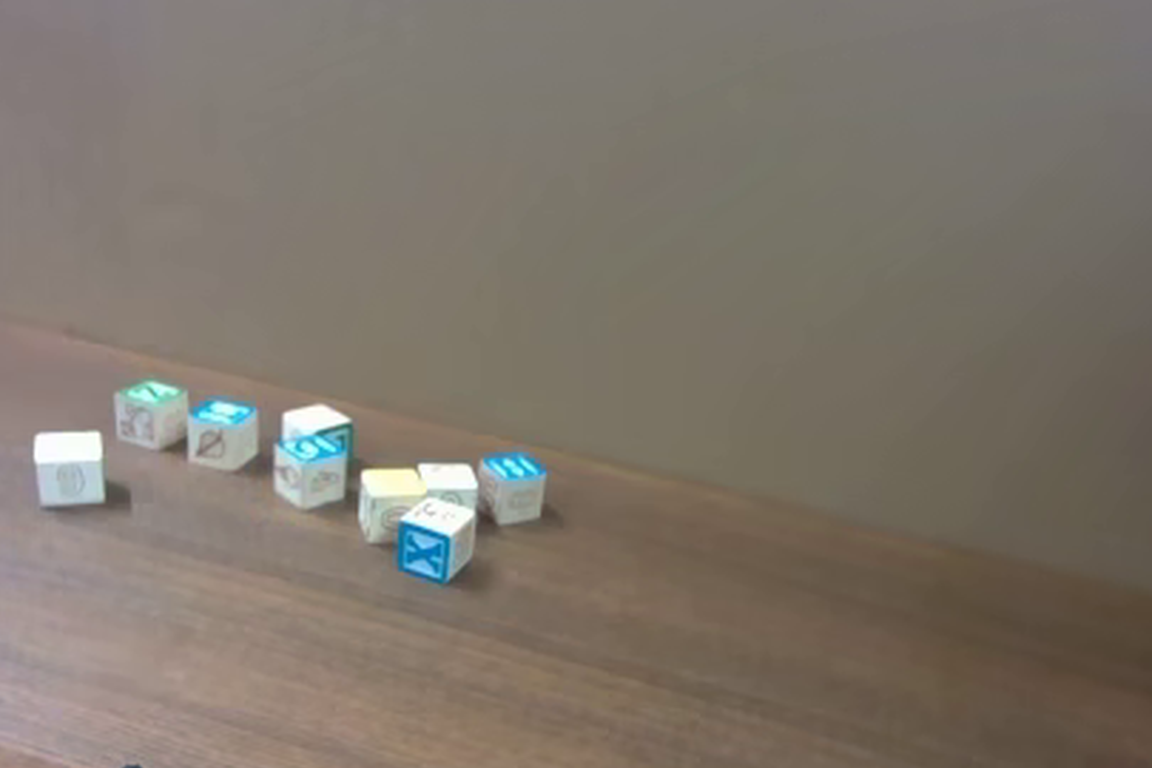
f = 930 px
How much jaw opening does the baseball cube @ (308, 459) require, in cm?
Probably around 4.0 centimetres.
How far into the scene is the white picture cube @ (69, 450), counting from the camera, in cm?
Around 47.8 centimetres.
